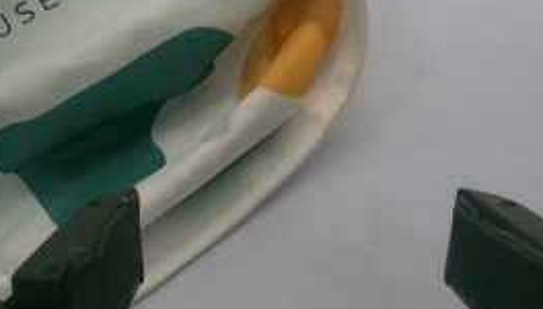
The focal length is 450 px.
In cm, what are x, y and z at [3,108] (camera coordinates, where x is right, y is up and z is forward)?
(-9.5, 1.6, 15.6)

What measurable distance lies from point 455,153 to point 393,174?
0.094 ft

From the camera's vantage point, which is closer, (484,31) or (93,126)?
(93,126)

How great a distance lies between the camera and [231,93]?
7.89 inches

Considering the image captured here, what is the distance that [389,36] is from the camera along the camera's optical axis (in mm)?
241

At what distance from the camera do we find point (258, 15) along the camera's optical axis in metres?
0.198

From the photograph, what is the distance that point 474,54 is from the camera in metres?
0.230

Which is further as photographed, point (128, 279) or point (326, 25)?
point (326, 25)

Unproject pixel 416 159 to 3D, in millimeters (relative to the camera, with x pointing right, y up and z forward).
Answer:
(62, -2, 193)

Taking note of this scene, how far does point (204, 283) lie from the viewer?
163 mm

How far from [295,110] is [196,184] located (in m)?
0.048

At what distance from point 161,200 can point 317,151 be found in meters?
0.075

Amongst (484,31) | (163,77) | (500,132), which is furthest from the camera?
(484,31)

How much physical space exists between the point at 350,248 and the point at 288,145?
4.8 centimetres

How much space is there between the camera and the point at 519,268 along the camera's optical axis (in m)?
0.075

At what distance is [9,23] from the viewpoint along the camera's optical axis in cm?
17.0

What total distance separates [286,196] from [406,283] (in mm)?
57

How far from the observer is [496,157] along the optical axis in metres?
0.191

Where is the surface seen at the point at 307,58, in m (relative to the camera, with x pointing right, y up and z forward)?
(0.014, 0.036, 0.176)

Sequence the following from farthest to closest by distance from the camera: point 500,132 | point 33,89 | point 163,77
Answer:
point 500,132 > point 163,77 > point 33,89

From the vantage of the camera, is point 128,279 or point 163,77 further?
point 163,77

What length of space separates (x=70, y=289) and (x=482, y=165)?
17.2 centimetres

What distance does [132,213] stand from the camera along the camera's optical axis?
3.60 inches
